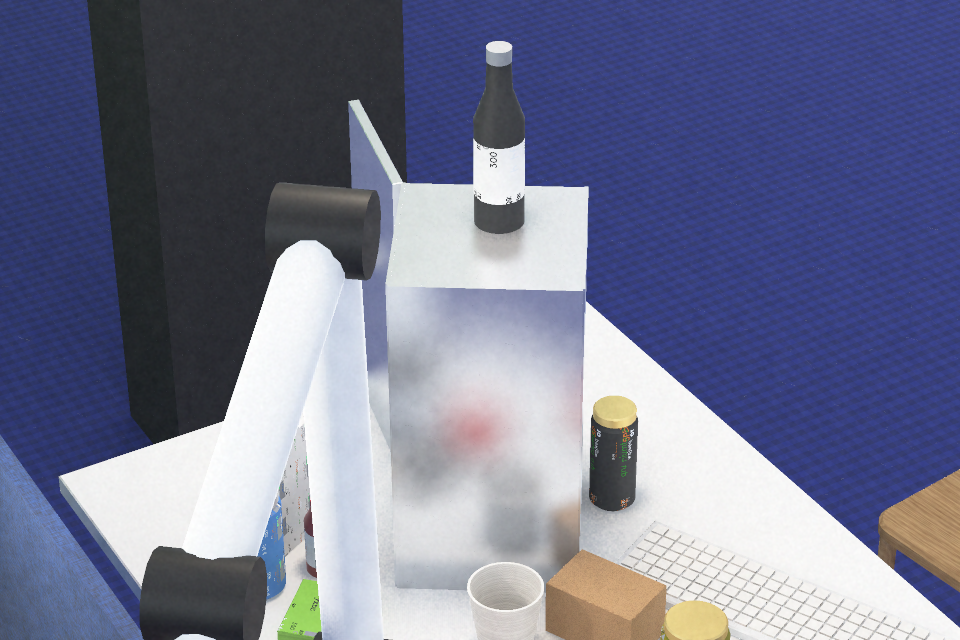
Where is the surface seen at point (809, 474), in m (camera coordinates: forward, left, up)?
(4.662, -0.631, -0.296)

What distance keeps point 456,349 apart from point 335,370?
45.2 centimetres

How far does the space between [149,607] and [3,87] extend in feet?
13.23

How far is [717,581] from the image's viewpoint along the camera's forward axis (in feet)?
9.85

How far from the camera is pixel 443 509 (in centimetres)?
294.9

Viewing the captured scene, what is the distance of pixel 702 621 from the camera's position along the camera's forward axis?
2749 millimetres

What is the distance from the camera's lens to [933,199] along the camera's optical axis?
551.0 centimetres

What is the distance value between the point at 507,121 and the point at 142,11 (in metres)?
1.47

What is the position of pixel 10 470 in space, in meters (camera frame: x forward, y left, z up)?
(2.616, 0.505, -0.162)

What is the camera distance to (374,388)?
3.29 m

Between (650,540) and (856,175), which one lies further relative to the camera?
(856,175)

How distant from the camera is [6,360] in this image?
5.00 m

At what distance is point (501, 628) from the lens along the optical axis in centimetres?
286.2

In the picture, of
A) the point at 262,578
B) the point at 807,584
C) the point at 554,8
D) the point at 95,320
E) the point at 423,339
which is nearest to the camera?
the point at 262,578

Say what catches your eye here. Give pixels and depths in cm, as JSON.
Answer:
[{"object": "box", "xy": [603, 602], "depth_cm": 288.2}, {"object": "cup", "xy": [505, 601], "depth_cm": 293.7}]

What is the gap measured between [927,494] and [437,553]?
1160 mm

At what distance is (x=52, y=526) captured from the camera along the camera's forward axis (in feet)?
8.32

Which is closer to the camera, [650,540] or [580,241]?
[580,241]
